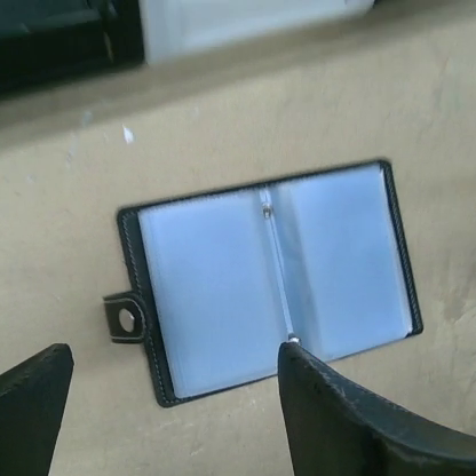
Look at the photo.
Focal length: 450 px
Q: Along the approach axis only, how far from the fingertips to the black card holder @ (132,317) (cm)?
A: approx. 5.2 centimeters
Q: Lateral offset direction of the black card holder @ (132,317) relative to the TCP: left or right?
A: left
